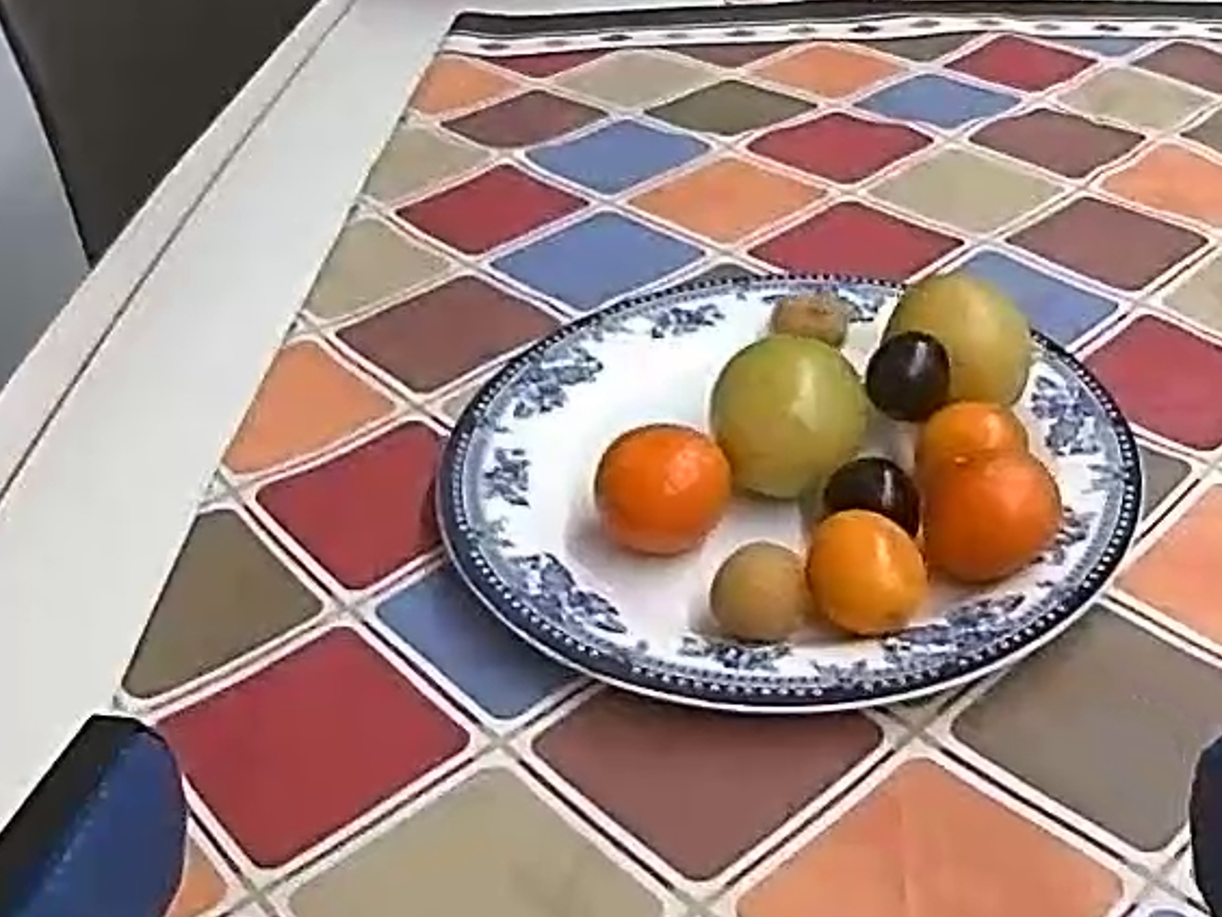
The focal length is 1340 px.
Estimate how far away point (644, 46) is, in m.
0.781
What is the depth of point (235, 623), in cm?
38.3
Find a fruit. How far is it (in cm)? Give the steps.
Location: (789, 421)
Opposite edges: (743, 348), (827, 474)
Span in pixels = sqrt((827 - 743)**2 + (474 - 348)**2) = 151 px
Physical span ~ 4.5 cm
Distance = focal length * physical span / span in pixels = 1340 * 4.5 / 151 = 39.9 cm
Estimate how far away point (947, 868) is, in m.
0.297
